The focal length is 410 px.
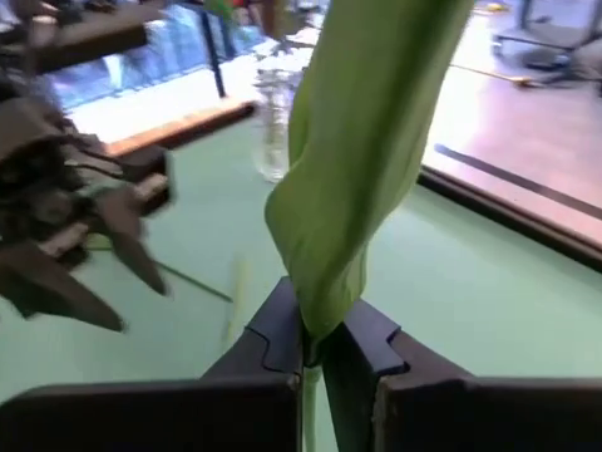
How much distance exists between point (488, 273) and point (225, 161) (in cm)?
38.0

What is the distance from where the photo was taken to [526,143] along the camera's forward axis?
2.266 metres

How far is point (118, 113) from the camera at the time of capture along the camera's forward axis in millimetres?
2845

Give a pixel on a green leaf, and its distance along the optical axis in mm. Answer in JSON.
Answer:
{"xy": [314, 295], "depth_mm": 80}

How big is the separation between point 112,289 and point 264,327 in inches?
15.27

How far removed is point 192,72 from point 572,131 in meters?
2.489

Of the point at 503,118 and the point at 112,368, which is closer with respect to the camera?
the point at 112,368

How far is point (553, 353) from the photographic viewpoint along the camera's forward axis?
31.0 centimetres

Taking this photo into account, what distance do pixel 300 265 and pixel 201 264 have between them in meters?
0.363

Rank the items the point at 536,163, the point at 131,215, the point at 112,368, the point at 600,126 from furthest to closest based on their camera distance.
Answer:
1. the point at 600,126
2. the point at 536,163
3. the point at 112,368
4. the point at 131,215

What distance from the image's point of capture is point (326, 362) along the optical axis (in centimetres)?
8.9

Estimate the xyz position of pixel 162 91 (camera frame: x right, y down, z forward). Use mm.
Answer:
(-1051, -1020, 3025)

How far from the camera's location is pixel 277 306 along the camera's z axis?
3.34 inches

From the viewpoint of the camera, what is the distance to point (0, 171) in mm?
219

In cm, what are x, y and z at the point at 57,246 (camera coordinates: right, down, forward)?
(-15.5, 1.3, 25.1)

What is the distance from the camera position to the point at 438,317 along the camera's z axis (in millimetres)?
347

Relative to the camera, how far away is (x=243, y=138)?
645mm

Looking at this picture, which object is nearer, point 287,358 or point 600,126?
point 287,358
